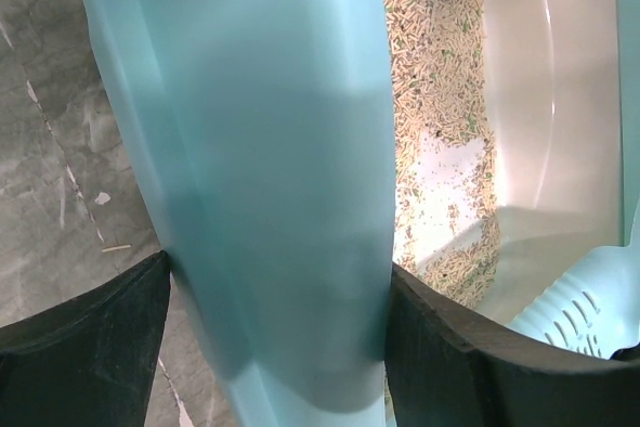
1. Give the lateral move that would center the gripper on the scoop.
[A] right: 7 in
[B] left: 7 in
A
